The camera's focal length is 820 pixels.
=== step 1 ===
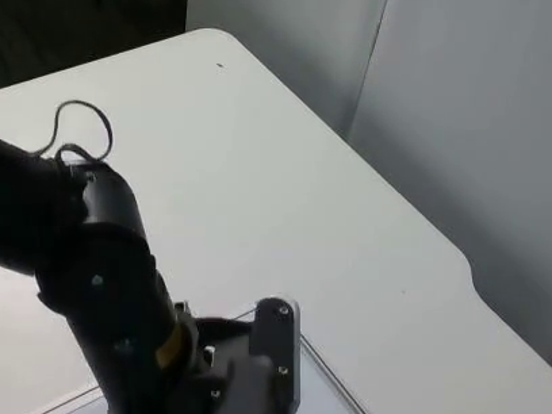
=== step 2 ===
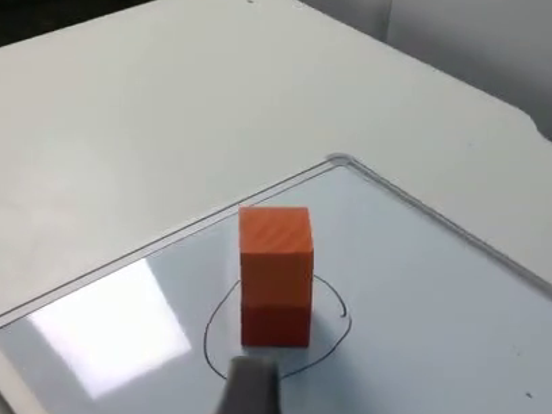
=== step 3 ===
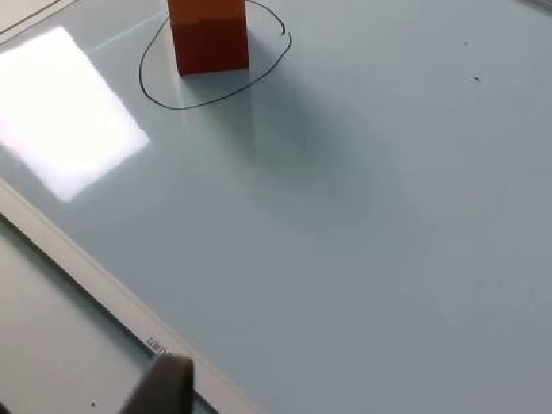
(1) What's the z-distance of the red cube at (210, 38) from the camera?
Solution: ~54.3 cm
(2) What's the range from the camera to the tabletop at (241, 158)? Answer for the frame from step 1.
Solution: ~96.6 cm
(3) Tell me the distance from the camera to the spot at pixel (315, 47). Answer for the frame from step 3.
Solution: ~59.0 cm
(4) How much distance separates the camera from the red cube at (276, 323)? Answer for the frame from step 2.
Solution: ~58.5 cm
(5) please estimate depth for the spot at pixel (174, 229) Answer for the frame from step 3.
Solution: ~47.7 cm
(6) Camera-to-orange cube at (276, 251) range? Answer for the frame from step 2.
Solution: ~53.7 cm
